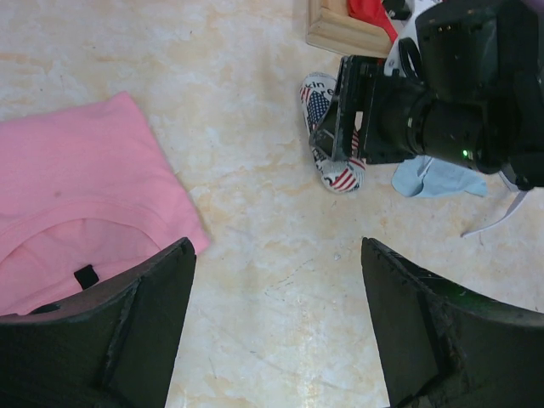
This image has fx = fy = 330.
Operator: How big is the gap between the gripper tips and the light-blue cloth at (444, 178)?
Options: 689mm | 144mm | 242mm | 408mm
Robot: 408mm
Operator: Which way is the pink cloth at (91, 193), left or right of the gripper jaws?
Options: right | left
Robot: left
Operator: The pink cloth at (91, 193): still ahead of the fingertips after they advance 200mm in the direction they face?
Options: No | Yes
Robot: No
